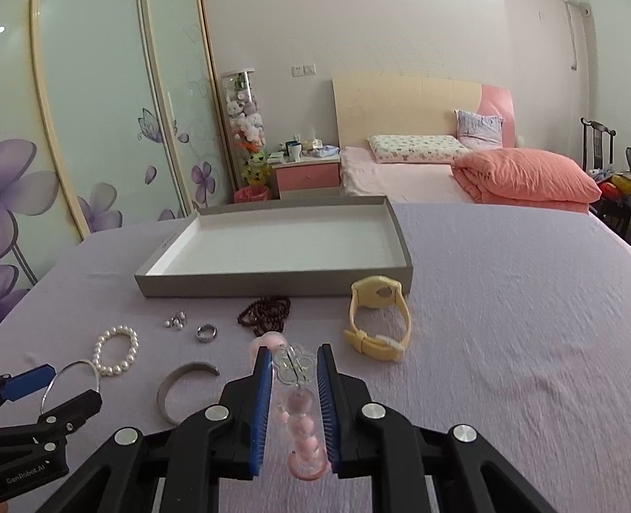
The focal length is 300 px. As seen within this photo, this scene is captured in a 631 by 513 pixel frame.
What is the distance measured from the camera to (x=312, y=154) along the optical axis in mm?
2042

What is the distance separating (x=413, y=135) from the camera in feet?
6.812

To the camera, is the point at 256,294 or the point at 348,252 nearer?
the point at 256,294

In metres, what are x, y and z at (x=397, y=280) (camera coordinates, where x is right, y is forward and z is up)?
(0.082, 0.293, -0.023)

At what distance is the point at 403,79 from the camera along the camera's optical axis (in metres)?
1.887

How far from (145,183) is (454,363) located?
1438 mm

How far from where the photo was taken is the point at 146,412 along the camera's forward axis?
198 millimetres

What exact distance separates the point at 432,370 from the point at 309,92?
2247 millimetres

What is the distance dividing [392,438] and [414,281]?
0.917 ft

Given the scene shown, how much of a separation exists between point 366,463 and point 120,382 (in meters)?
0.268

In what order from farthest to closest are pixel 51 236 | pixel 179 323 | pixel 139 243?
pixel 51 236, pixel 139 243, pixel 179 323

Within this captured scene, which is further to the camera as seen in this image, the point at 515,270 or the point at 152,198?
the point at 152,198

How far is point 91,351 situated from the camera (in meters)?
0.260

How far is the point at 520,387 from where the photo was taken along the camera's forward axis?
18.6cm

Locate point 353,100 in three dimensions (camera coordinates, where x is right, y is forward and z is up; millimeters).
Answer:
(295, 1990, 1153)

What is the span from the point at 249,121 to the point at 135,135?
98.8 centimetres

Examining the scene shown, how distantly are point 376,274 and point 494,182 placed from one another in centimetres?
107.6

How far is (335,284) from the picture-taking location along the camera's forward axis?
302mm

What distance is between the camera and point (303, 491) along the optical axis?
0.479 feet

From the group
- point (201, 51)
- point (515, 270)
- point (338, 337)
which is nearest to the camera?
point (338, 337)

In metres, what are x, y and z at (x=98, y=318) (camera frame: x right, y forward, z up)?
(-0.282, 0.310, -0.076)

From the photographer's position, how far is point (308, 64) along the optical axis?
1916mm
